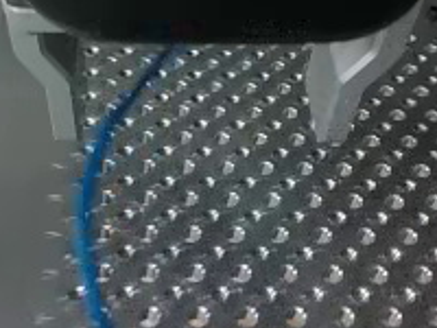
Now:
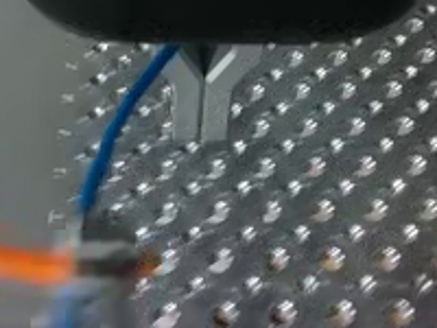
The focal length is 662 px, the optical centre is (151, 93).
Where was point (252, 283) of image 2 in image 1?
out of view
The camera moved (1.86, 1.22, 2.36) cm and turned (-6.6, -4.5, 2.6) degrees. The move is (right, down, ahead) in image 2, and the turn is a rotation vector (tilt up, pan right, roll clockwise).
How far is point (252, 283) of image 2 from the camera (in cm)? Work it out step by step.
Same point in image 1: out of view, so can't triangulate
Estimated depth: about 23.8 cm
